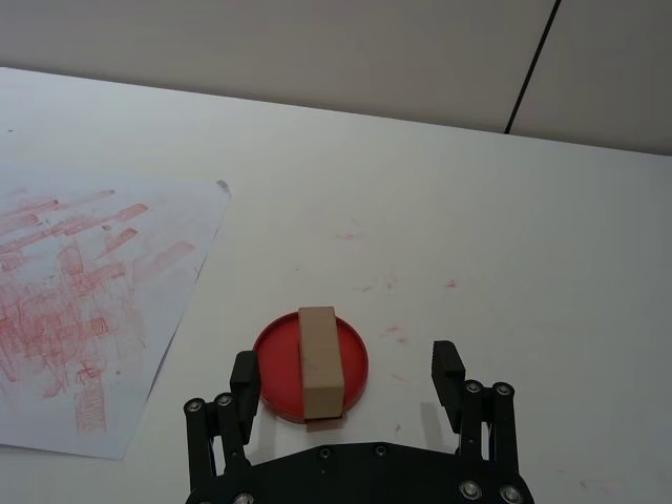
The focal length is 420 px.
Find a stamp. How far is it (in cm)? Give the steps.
Position in the image: (317, 358)
Edge pixels: (319, 306), (324, 418)
Apparent size = √((324 - 319)² + (418 - 306)²) = 112 px
True size ≈ 5.6 cm
Depth = focal length × true size / apparent size = 420 × 5.6 / 112 = 21.0 cm
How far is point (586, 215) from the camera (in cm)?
34.4
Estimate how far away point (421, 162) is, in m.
0.38
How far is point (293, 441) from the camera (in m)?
0.21
